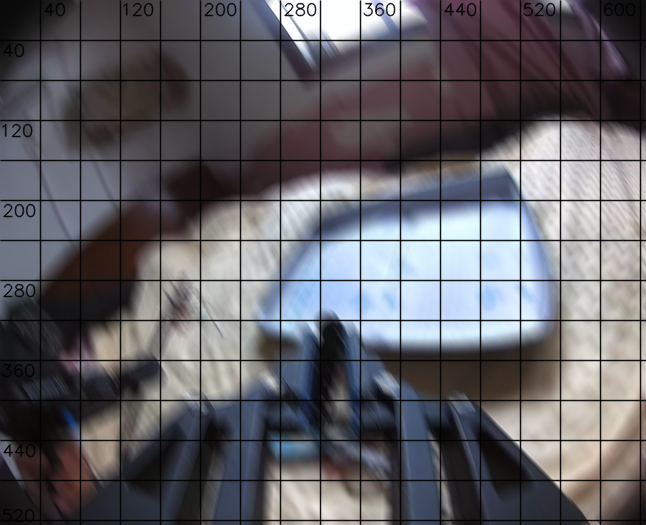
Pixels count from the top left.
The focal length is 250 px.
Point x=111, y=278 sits 90 centimetres from the camera.
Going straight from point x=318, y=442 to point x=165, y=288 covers 69 centimetres.
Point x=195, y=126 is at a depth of 130 centimetres.
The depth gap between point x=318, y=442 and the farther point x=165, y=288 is 49 centimetres.
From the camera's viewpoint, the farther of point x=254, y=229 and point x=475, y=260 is point x=254, y=229.
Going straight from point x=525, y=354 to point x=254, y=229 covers 67 centimetres.
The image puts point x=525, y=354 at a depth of 14 centimetres.
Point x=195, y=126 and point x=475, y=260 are 177 centimetres apart.
